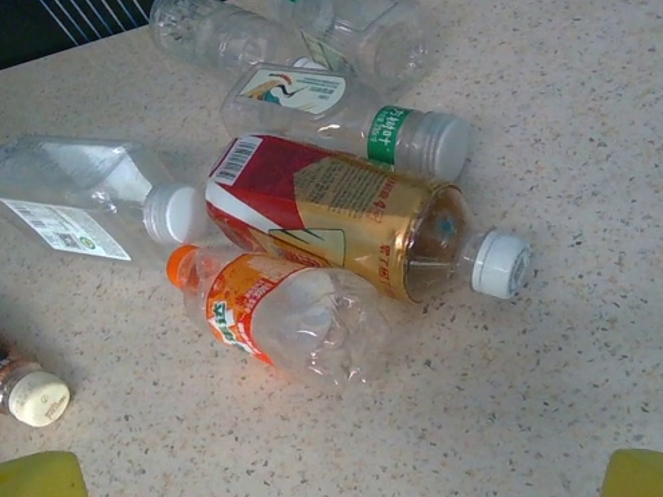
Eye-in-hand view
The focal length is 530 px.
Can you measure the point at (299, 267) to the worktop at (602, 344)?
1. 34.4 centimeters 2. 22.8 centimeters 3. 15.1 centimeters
3
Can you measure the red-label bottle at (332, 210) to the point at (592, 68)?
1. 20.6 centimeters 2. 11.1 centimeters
1
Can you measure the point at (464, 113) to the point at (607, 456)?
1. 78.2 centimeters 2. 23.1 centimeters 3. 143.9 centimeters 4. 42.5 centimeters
2
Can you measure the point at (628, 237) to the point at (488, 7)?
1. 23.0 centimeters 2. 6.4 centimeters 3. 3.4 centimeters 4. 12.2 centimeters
1
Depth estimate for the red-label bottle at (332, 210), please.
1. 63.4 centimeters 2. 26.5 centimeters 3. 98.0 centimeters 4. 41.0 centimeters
2
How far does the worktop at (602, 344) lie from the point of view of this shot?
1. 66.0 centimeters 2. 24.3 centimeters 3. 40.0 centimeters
2
